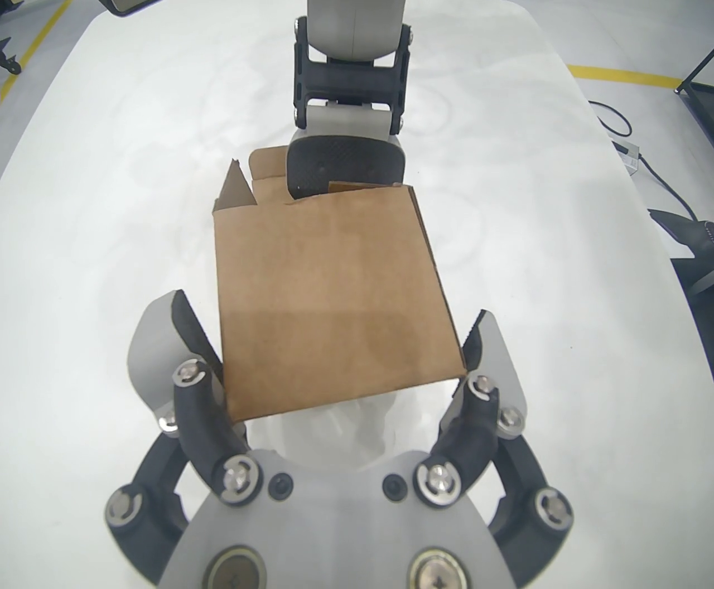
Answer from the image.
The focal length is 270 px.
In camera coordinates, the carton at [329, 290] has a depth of 9.6 cm.
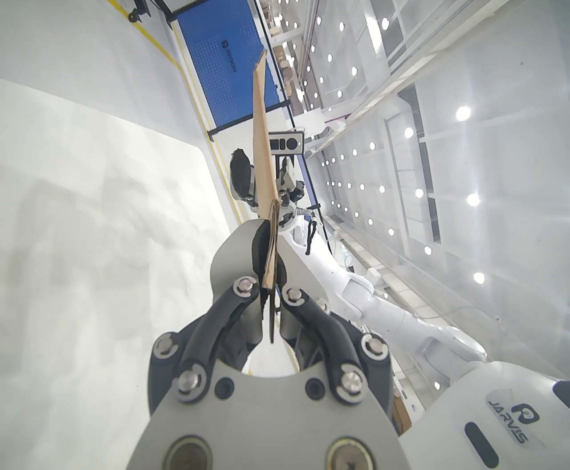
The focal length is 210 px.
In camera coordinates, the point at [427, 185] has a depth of 440.1 cm.
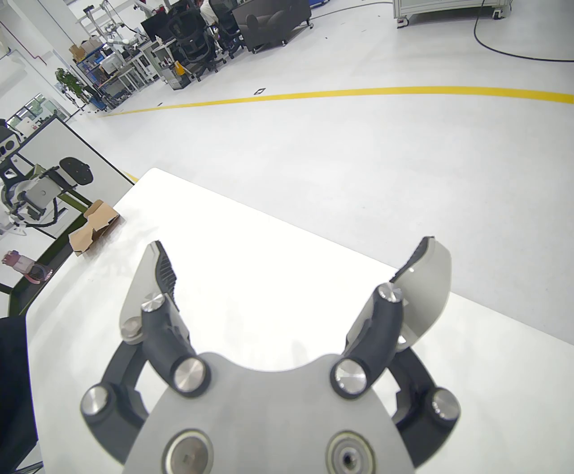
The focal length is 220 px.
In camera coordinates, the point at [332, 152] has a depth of 136.4 cm.
